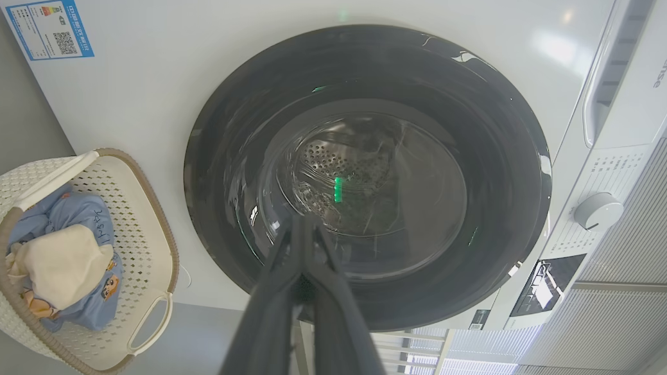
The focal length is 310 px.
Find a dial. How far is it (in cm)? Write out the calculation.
Position in the image: (599, 209)
Endpoints: (580, 225), (616, 198)
Apparent span = sqrt((616 - 580)^2 + (225 - 198)^2) = 45 px
Physical span: about 5.3 cm
Distance from the camera = focal length * physical span / apparent span = 310 * 5.3 / 45 = 36.5 cm
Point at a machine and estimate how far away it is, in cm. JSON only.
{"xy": [156, 58], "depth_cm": 36.4}
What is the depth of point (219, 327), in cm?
105.4
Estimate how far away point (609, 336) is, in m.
1.829
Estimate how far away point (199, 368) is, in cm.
91.8
